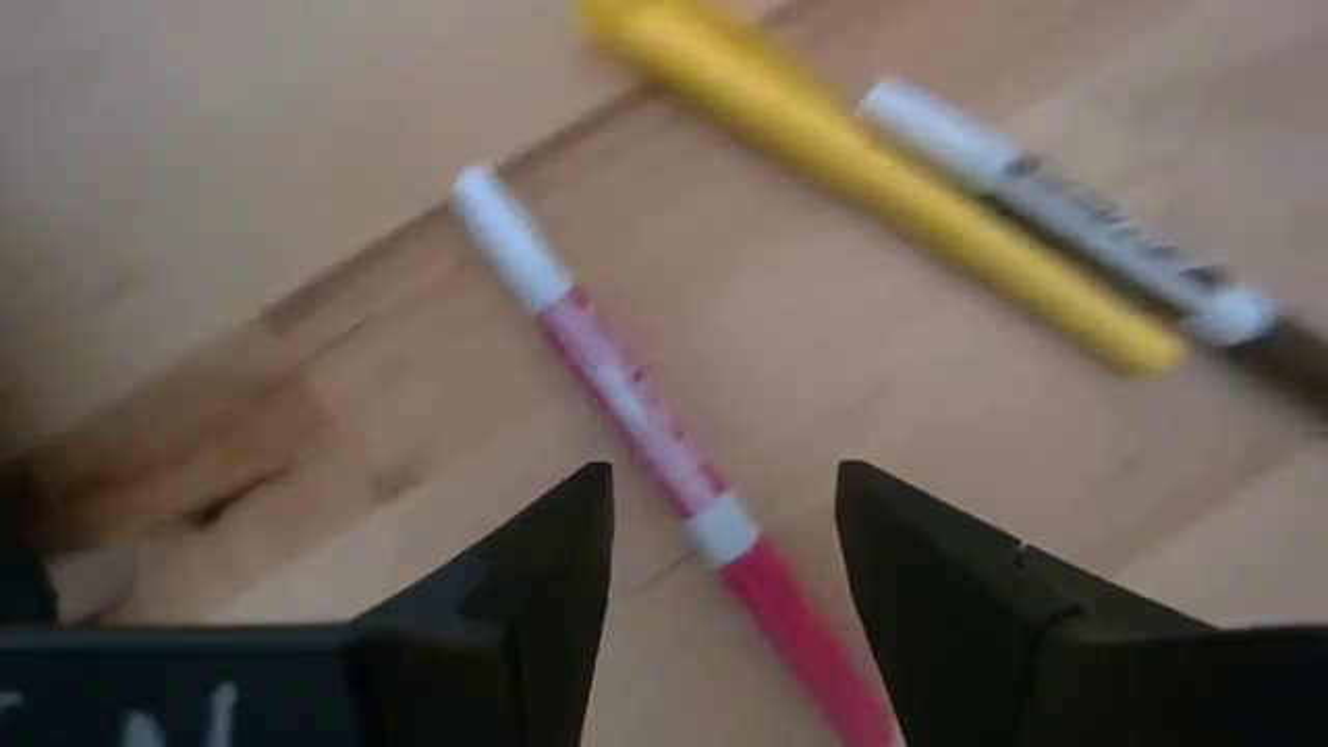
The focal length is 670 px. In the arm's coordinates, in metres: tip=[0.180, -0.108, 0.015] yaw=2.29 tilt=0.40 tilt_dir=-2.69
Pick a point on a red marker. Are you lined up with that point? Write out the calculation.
Red marker: pixel (625, 405)
Going straight down, the gripper lands at: (706, 478)
Gap right in the image ≈ -0.017 m
Gap up in the image ≈ 0.014 m
Image right, in the arm's axes = (cos(yaw), sin(yaw)) = (cos(2.29), sin(2.29)) = (-0.659, 0.752)
Image up, in the arm's axes = (-sin(yaw), cos(yaw)) = (-0.752, -0.659)
Move = gap right × image right + gap up × image up = -0.017 × (-0.659, 0.752) + 0.014 × (-0.752, -0.659) = (0.001, -0.022) m
Target = tip + move = (0.180, -0.108) + (0.001, -0.022) = (0.181, -0.130) m
Length of the move = √(0.001² + (-0.022)²) = 0.022 m
Lined up (within 0.02 m)? 0.022 ≥ 0.02, so no
